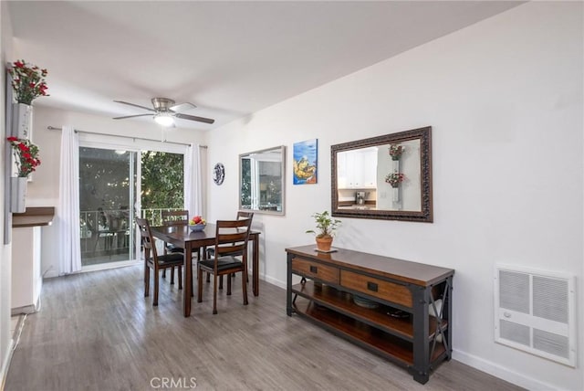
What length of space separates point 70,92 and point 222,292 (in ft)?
10.3

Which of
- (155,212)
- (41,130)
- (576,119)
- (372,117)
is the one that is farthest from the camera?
(155,212)

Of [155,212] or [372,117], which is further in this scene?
[155,212]

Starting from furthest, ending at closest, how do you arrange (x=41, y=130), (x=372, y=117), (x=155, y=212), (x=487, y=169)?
(x=155, y=212), (x=41, y=130), (x=372, y=117), (x=487, y=169)

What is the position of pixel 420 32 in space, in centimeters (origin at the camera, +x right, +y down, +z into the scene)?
(100, -127, 222)

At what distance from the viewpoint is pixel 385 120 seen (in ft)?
8.71

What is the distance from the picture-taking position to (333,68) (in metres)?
2.87

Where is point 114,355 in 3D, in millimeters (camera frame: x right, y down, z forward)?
(-1368, 1234, 2197)

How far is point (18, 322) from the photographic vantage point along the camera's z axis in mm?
2695

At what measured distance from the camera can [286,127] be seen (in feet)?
12.6

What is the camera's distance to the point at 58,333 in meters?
2.53

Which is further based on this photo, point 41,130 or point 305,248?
point 41,130

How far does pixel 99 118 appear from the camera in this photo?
4633 millimetres

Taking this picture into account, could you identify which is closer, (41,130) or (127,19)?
(127,19)

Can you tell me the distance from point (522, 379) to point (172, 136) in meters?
5.66

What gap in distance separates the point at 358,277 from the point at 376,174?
982 mm

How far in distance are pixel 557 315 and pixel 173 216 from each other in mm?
4880

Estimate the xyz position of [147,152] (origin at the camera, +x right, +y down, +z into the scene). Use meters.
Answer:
(-2.65, -0.79, 5.22)

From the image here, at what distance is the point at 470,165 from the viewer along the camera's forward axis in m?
2.11

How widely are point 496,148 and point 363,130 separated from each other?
1.16 meters

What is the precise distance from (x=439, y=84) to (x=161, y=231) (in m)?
3.31

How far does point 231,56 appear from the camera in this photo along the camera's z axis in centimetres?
260

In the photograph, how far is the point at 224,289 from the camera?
12.4ft
